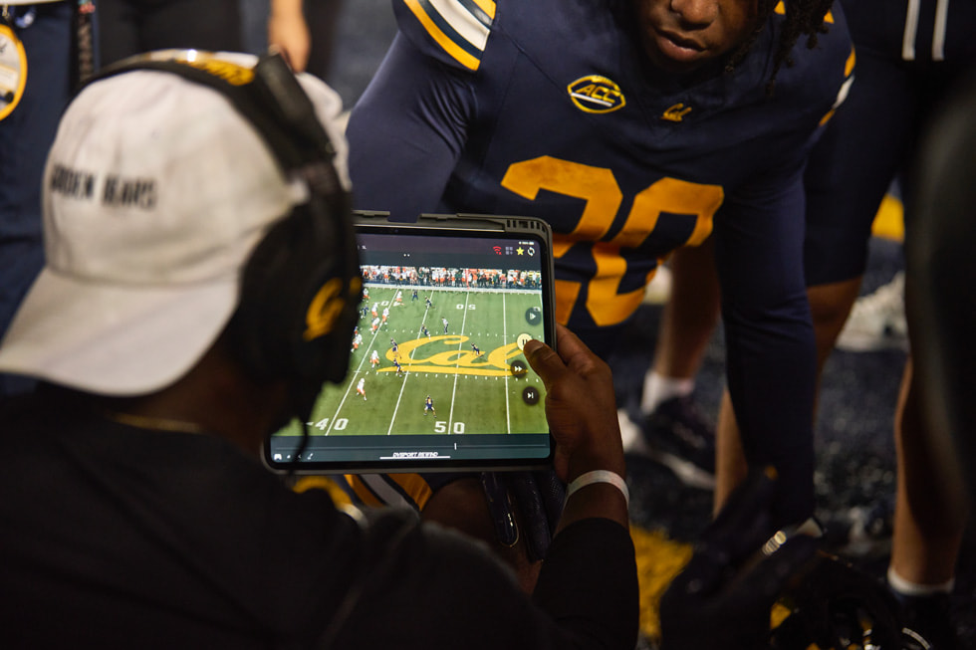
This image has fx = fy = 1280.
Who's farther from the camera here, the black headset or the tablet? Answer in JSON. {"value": "tablet"}
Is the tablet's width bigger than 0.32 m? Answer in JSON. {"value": false}
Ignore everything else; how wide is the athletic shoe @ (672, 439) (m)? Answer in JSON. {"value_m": 0.102}
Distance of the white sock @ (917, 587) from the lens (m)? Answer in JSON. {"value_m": 1.478}
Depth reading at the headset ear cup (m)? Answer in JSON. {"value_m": 0.782}
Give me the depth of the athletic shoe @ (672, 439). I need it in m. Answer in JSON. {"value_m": 1.885}
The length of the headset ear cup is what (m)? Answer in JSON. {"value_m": 0.106}
